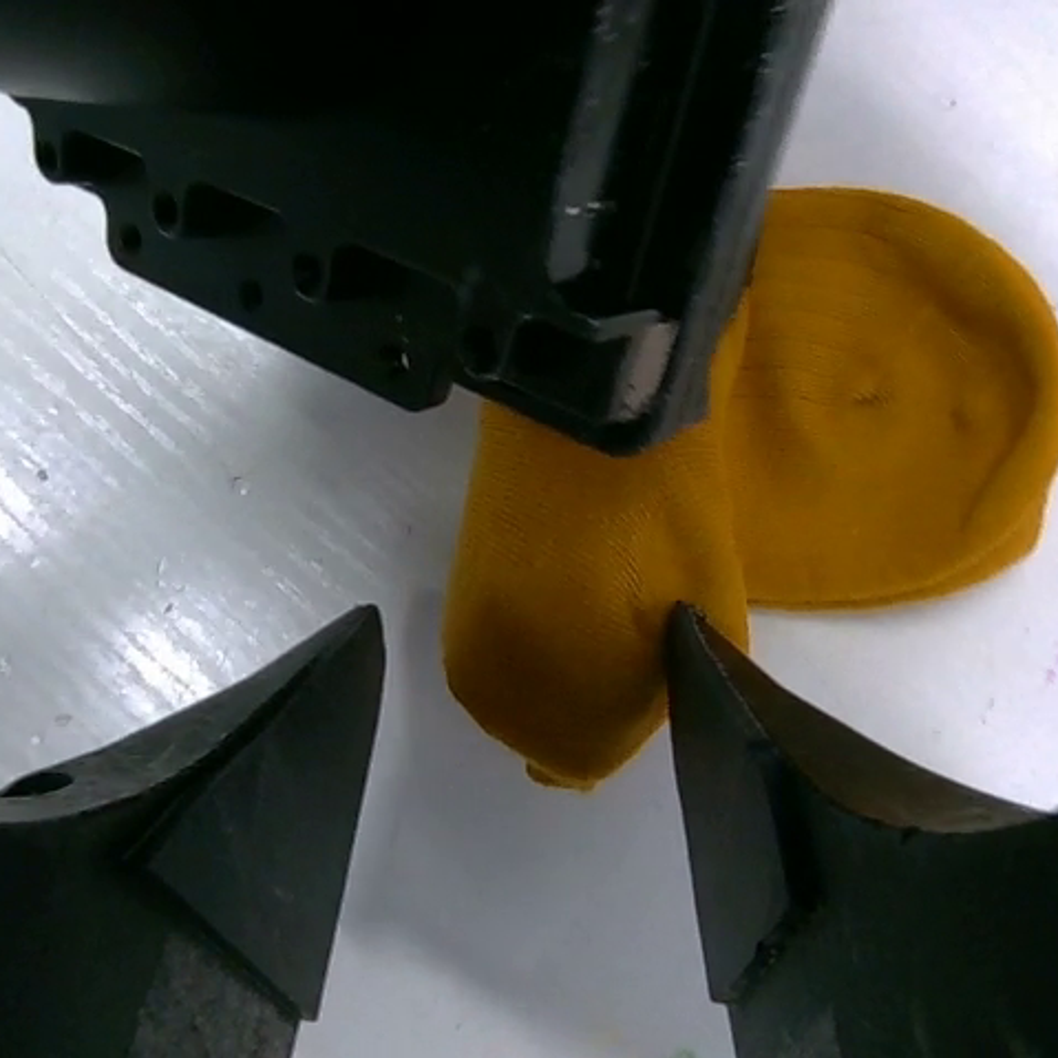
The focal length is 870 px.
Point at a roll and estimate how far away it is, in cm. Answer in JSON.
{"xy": [568, 597], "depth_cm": 14.2}
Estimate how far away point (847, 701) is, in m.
0.177
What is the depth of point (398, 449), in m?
0.170
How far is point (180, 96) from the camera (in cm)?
6.3
